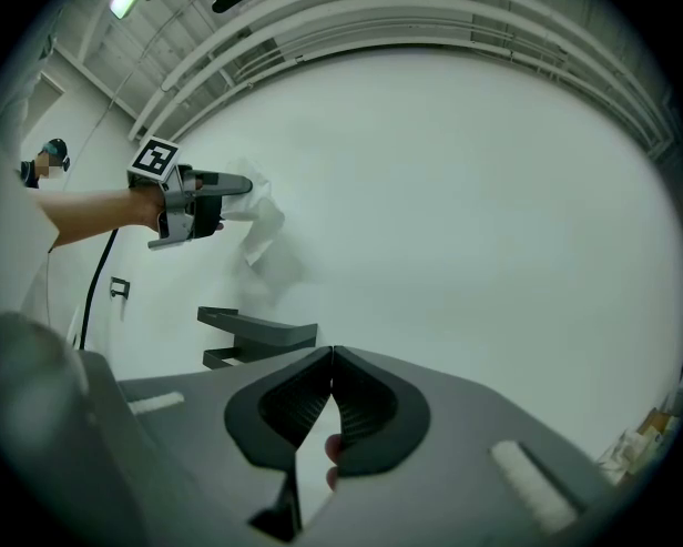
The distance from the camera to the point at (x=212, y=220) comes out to 246 millimeters.
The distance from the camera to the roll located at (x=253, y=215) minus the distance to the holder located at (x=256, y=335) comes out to 70 millimeters.
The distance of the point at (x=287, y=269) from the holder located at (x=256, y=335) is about 145 millimeters.
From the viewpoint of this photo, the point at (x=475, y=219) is 244 millimeters away.
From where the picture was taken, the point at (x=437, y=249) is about 256 millimeters away.
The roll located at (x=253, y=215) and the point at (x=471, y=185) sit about 409 millimeters from each other.
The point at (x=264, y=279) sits 313 millimeters from the camera.
